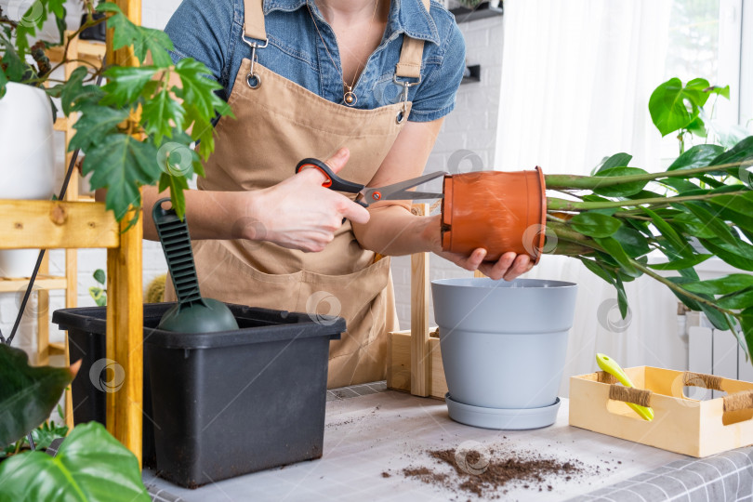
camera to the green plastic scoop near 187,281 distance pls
122.7 cm
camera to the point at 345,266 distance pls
202.8 cm
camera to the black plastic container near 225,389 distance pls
120.3 cm
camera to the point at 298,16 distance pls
183.6 cm
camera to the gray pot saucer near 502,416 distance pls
148.2 cm
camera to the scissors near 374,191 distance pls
157.8 cm
